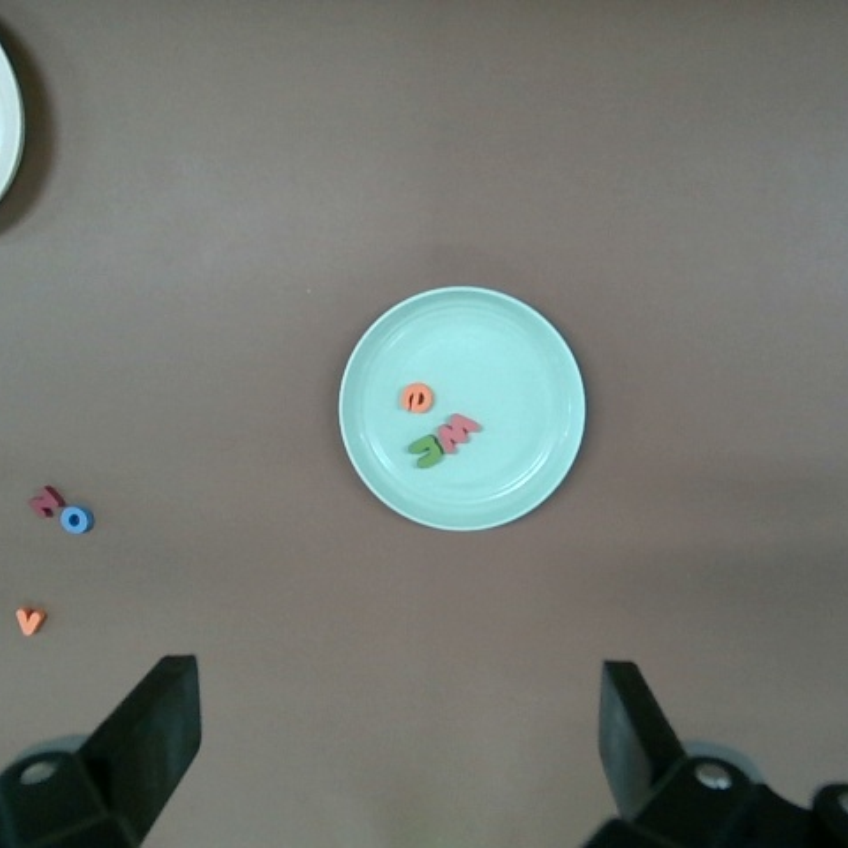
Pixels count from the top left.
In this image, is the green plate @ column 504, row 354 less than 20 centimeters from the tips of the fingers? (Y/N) N
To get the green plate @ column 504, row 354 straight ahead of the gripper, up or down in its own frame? up
